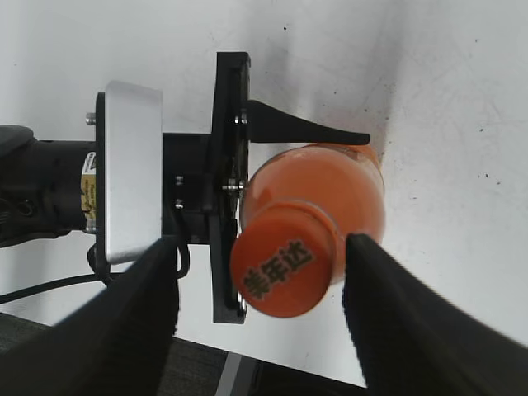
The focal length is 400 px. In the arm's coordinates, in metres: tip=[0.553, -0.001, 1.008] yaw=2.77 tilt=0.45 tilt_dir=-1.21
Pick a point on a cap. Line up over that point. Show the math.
Cap: at (283, 253)
Where the gripper would land: (262, 267)
Offset right in the picture: about 0.009 m
Offset up in the picture: about 0.008 m
Picture right, in the arm's axes = (cos(yaw), sin(yaw)) = (cos(2.77), sin(2.77)) = (-0.932, 0.363)
Picture up, in the arm's axes = (-sin(yaw), cos(yaw)) = (-0.363, -0.932)
Move = offset right * picture right + offset up * picture up = 0.009 * (-0.932, 0.363) + 0.008 * (-0.363, -0.932) = (-0.011, -0.004) m
New position = tip + move = (0.553, -0.001) + (-0.011, -0.004) = (0.542, -0.005) m
Distance to move = sqrt((-0.011)^2 + (-0.004)^2) = 0.012 m
Lined up before moving (within 0.02 m)? 0.012 < 0.02, so yes
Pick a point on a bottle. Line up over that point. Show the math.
Bottle: at (316, 194)
Where the gripper would land: (262, 267)
Offset right in the picture: about 0.011 m
Offset up in the picture: about 0.019 m
Picture right, in the arm's axes = (cos(yaw), sin(yaw)) = (cos(2.77), sin(2.77)) = (-0.932, 0.363)
Picture up, in the arm's axes = (-sin(yaw), cos(yaw)) = (-0.363, -0.932)
Move = offset right * picture right + offset up * picture up = 0.011 * (-0.932, 0.363) + 0.019 * (-0.363, -0.932) = (-0.017, -0.014) m
New position = tip + move = (0.553, -0.001) + (-0.017, -0.014) = (0.536, -0.015) m
Distance to move = sqrt((-0.017)^2 + (-0.014)^2) = 0.022 m
Lined up before moving (within 0.02 m)? 0.022 >= 0.02, so no
